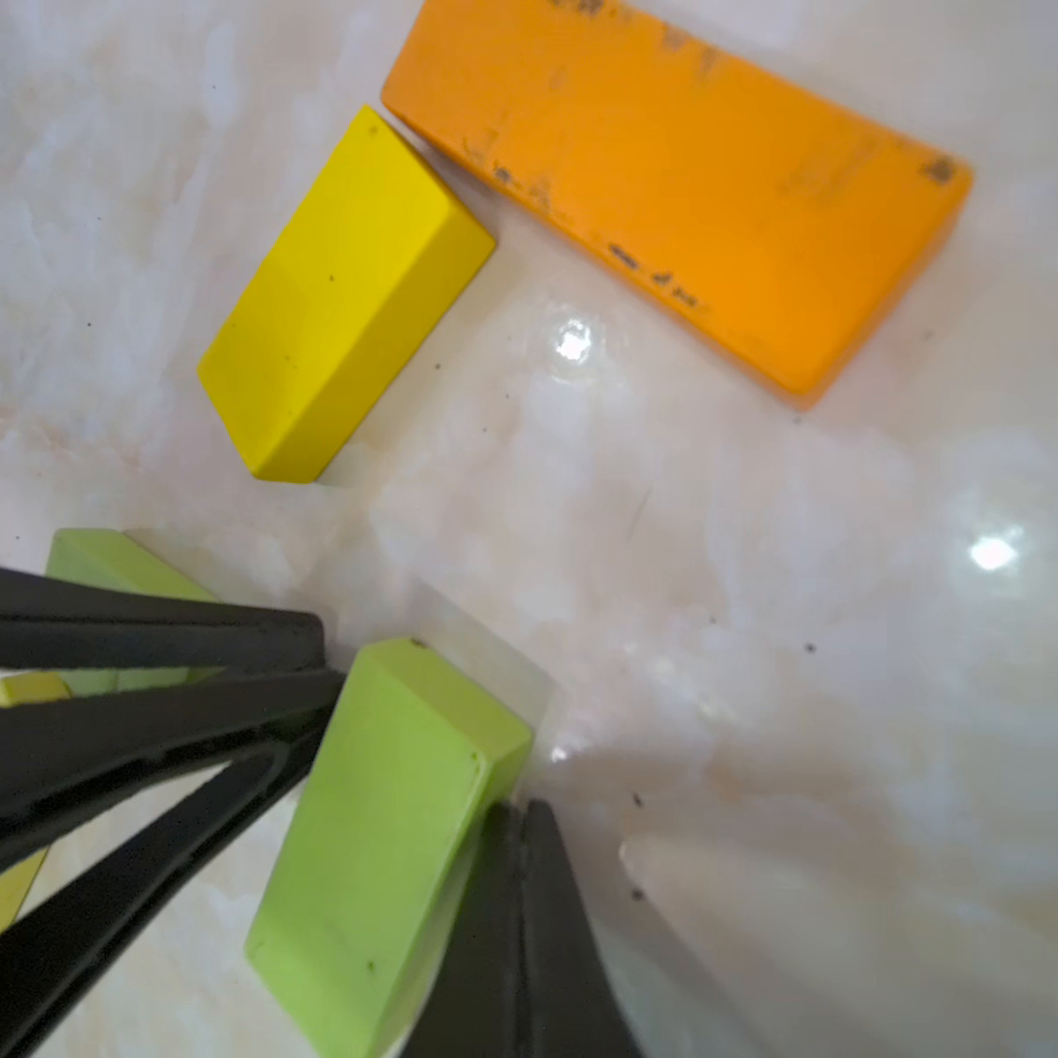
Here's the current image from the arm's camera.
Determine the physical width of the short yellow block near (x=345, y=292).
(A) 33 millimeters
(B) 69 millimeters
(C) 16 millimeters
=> A
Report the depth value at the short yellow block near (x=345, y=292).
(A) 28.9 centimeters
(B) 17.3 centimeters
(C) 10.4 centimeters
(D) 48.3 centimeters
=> C
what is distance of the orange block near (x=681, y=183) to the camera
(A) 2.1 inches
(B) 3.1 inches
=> B
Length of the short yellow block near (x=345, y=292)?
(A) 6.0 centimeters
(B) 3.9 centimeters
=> A
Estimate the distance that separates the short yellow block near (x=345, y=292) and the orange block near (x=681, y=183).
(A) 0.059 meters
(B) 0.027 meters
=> A
